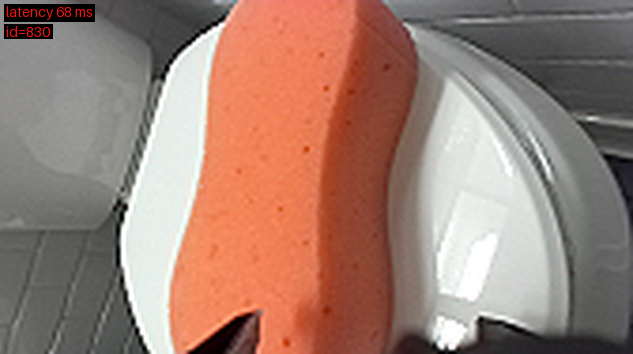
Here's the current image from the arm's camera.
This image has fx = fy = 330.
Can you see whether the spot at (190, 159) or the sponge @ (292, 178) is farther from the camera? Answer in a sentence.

The spot at (190, 159), it's more distant.

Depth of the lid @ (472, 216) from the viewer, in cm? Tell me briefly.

About 15.6 cm from the camera.

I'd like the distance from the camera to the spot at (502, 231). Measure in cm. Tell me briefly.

14.6 cm, roughly.

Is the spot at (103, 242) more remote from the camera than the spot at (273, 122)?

Yep.

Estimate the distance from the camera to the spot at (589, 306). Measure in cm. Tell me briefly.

About 14.6 cm.

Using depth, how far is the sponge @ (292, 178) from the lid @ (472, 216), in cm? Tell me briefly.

Around 8.7 cm.

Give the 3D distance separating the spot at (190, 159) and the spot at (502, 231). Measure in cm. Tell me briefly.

Best guess: 30.2 cm.

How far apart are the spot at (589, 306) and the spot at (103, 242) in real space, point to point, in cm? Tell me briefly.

Best guess: 81.3 cm.

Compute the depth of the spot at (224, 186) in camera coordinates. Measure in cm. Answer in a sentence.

That's 18.4 cm.

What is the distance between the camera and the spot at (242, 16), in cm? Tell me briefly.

20.2 cm from the camera.

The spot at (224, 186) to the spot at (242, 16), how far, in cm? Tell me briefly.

Around 10.6 cm, point to point.

